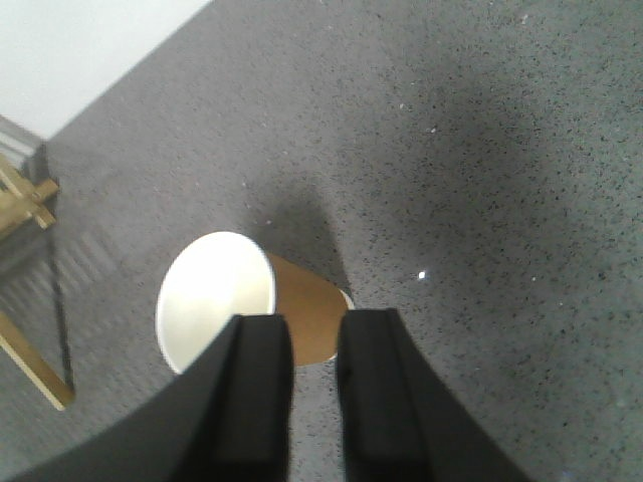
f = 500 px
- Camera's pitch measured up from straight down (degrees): 34
